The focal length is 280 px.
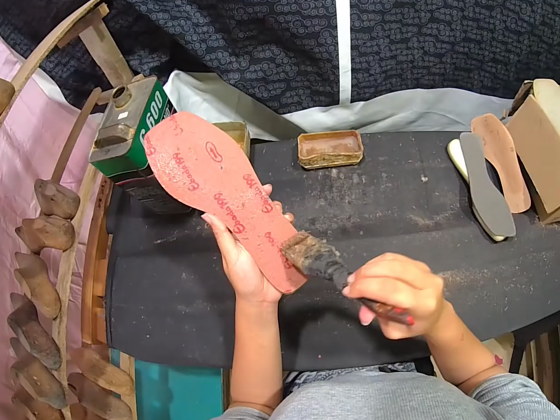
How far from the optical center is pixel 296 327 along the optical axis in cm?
44.4

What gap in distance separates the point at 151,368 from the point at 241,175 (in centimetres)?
75.0

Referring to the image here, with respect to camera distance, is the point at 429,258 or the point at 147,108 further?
the point at 429,258

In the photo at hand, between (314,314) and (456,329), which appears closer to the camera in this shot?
(456,329)

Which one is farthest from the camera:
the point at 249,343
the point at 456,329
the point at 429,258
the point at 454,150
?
the point at 454,150

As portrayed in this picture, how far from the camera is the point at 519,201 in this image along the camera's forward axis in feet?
1.432

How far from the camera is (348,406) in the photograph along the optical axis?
0.721 ft

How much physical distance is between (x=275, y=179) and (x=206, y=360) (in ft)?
1.247

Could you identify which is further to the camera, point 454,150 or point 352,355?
point 454,150

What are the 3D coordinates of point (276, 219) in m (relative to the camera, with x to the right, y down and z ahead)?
(-0.004, 0.010, 0.303)

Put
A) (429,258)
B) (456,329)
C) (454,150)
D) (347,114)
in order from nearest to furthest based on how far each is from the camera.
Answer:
(456,329) → (429,258) → (454,150) → (347,114)

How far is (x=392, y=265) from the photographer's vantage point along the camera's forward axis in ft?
0.665

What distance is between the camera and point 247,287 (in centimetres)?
28.3

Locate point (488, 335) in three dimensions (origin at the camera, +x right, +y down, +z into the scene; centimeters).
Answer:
(36.3, 23.1, 35.5)

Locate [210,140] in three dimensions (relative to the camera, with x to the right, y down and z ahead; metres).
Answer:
(-0.078, -0.076, 0.292)

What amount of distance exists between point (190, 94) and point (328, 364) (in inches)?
28.22

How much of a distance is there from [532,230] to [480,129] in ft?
0.880

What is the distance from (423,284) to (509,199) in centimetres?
47.3

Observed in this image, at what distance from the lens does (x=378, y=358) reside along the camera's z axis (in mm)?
391

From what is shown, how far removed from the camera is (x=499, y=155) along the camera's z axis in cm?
46.3

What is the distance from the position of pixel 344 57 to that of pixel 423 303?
555mm

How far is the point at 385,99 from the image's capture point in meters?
0.694

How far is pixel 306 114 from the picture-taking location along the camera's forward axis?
702 mm
